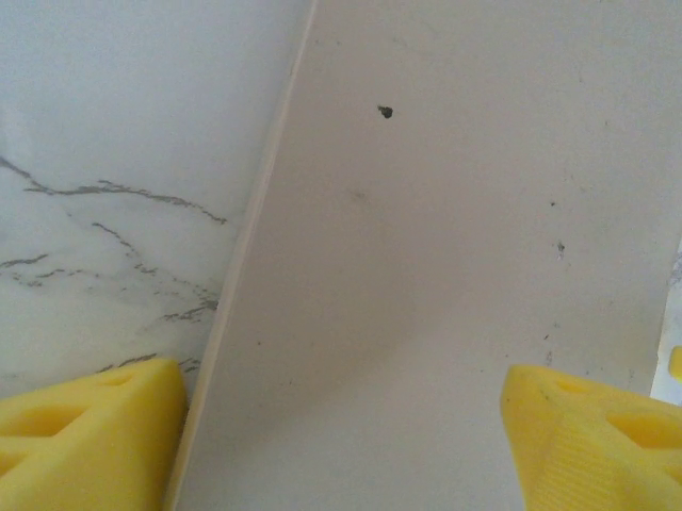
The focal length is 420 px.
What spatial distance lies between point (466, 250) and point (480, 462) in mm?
77

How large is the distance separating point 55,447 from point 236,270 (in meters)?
0.047

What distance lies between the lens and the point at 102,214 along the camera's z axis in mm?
82

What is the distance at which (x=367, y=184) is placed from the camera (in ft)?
0.362

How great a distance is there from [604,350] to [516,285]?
8.1 cm

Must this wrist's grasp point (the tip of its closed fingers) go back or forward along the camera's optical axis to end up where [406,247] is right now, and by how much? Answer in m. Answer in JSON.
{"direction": "forward", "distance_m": 0.024}

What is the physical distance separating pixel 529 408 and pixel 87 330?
0.089 m

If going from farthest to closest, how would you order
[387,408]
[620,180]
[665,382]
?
[665,382] → [620,180] → [387,408]

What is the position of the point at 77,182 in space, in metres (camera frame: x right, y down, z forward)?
(-0.050, -0.014, 0.079)

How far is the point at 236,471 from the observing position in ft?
0.321

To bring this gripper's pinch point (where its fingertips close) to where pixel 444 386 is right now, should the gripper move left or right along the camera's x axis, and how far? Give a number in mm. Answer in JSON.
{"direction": "right", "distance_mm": 33}

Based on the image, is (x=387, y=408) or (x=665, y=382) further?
(x=665, y=382)

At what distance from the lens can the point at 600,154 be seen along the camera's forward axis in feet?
0.579

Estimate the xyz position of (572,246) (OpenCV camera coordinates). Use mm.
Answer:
(96, -3, 170)

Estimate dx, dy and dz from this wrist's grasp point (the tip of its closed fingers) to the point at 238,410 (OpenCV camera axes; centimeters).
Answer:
(-2.5, 0.7, 0.1)

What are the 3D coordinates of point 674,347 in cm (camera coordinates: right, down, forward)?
(17.6, 5.0, 21.8)

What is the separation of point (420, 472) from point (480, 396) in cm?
3.3

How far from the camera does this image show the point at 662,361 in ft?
0.715

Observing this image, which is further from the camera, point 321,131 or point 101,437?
point 321,131

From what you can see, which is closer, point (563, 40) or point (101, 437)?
point (101, 437)

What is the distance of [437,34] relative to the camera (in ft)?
0.392

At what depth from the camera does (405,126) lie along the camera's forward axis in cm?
11.6

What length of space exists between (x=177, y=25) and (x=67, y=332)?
6.6cm

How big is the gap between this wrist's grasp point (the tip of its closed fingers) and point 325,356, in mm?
14

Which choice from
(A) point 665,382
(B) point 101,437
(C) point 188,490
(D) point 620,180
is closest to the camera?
(B) point 101,437

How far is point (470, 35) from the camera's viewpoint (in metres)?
0.127

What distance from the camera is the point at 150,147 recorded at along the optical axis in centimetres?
8.5
